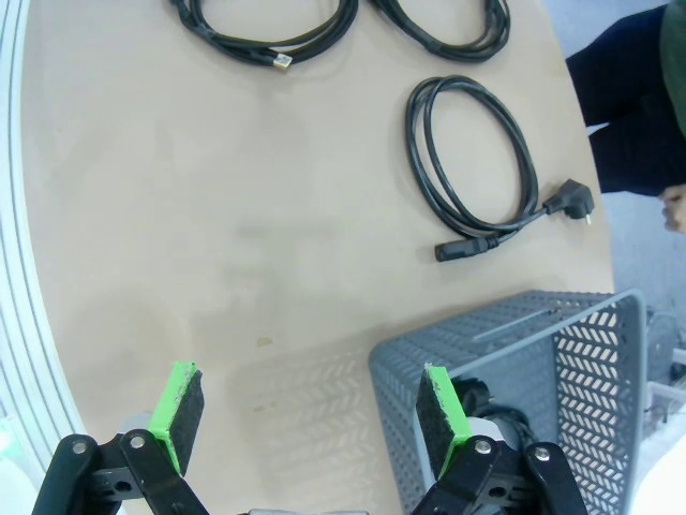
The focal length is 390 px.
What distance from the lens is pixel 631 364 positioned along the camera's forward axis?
27.1cm

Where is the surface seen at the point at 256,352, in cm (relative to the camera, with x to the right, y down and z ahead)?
(-7.1, 7.2, 31.3)

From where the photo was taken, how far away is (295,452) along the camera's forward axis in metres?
0.323

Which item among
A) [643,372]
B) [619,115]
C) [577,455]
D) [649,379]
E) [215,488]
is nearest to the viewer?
[643,372]

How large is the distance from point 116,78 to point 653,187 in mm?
848

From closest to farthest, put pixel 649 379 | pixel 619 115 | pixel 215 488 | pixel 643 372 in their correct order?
pixel 643 372 → pixel 215 488 → pixel 619 115 → pixel 649 379

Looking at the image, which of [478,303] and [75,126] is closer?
[75,126]

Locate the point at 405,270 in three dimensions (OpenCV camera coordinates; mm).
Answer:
(55, 5, 338)

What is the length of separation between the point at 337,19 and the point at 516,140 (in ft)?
0.683

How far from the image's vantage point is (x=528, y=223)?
0.348 m

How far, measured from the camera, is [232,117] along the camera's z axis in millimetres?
301

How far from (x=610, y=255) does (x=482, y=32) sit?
0.980 ft

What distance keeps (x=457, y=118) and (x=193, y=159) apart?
0.242 meters

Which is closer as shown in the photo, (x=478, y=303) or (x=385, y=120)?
(x=385, y=120)

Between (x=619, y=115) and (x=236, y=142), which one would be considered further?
(x=619, y=115)

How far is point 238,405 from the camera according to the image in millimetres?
311

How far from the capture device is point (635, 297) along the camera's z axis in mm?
255

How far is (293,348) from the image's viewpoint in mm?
319

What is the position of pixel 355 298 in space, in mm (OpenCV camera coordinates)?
(10, 28, 329)

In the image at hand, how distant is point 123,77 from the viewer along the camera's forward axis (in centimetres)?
27.7

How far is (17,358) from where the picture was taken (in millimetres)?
262

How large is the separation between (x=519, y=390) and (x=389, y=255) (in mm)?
204

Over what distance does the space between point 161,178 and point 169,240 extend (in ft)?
0.170
